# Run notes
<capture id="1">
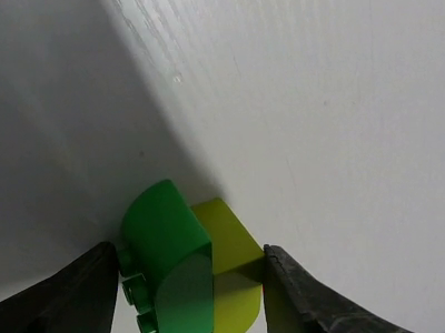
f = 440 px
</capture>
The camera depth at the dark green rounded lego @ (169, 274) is 4.8 in.
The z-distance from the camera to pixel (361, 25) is 5.8 in.
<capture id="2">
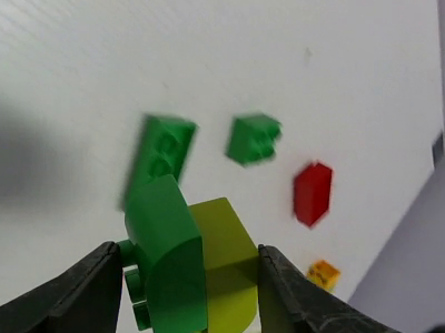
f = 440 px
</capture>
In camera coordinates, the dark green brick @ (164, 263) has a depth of 4.8 in.
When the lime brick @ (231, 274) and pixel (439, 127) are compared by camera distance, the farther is pixel (439, 127).
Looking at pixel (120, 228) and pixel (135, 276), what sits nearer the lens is pixel (135, 276).
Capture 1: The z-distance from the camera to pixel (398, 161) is 8.0 in.
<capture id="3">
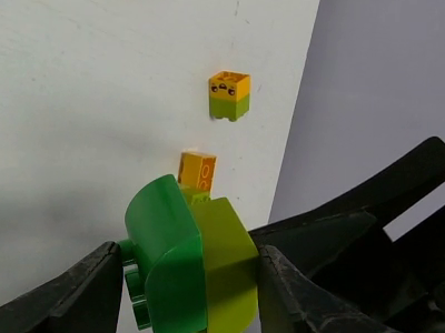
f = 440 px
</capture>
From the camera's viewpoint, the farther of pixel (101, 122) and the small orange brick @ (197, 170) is the small orange brick @ (197, 170).
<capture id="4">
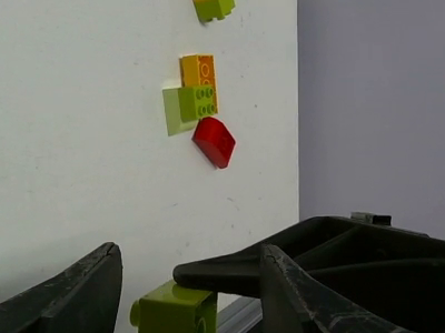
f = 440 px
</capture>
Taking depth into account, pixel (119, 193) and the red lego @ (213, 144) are 5.5 in apart.
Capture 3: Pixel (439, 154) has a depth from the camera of 8.6 in.
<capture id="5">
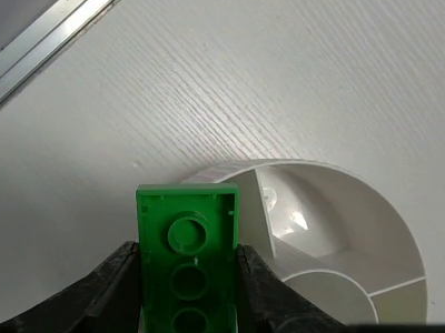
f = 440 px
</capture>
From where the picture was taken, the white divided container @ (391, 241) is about 8.6 in away.
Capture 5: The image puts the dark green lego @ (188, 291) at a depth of 5.5 in.
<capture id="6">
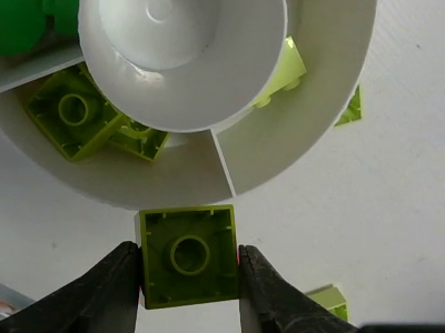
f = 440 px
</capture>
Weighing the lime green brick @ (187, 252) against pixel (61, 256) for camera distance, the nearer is the lime green brick @ (187, 252).
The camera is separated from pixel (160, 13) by 8.5 in.
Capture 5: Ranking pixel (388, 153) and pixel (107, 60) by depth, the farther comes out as pixel (388, 153).
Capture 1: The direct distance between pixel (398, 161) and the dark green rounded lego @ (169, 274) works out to 5.1 in.
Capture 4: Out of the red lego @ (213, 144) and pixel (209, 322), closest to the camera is pixel (209, 322).
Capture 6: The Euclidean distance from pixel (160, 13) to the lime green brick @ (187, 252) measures 5.0 in.
